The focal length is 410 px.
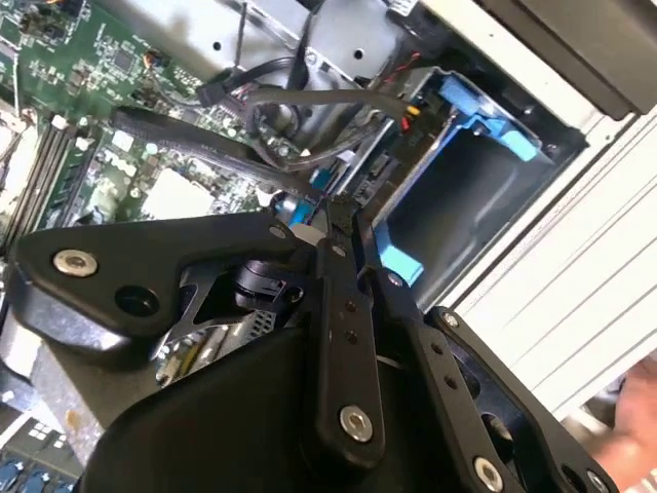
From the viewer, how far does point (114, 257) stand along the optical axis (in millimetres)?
74

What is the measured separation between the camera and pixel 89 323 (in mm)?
62

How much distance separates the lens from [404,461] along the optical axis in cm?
6.8

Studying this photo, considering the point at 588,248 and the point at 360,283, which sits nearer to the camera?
the point at 360,283

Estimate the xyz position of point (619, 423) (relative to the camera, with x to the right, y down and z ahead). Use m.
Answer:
(0.400, 0.243, 0.549)

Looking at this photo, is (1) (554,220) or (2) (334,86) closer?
(2) (334,86)

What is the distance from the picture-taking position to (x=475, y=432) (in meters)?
0.07

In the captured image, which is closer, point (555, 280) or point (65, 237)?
point (65, 237)

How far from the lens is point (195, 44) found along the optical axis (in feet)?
0.98

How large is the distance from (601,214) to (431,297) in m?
0.23

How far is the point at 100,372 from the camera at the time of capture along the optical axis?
6.5 cm

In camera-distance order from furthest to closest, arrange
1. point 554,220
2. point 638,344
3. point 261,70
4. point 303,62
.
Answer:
point 638,344 → point 554,220 → point 261,70 → point 303,62

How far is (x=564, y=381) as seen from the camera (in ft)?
1.34

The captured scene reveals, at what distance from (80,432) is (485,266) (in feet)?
0.54

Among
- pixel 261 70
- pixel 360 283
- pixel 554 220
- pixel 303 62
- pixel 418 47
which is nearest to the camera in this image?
pixel 360 283

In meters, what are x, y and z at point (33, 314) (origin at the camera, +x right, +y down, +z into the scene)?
(-0.047, 0.011, 0.064)

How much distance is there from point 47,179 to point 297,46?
0.24 m

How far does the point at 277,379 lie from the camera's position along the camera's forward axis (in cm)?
7.4

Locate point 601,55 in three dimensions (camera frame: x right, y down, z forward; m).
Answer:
(0.099, -0.069, 0.145)

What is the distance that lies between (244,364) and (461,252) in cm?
15.9

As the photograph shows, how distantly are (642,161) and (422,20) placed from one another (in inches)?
10.43

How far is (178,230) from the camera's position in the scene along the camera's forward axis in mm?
90

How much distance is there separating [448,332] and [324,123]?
0.779 feet
